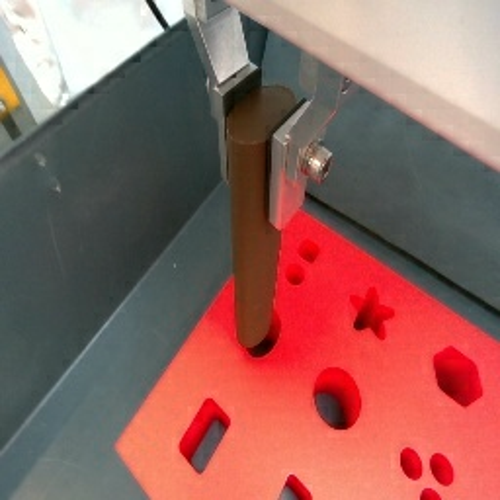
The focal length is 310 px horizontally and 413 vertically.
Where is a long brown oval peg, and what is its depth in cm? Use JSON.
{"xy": [254, 120], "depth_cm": 11.6}
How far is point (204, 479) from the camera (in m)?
0.209
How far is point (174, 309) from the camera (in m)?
0.327
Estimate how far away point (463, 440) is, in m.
0.215
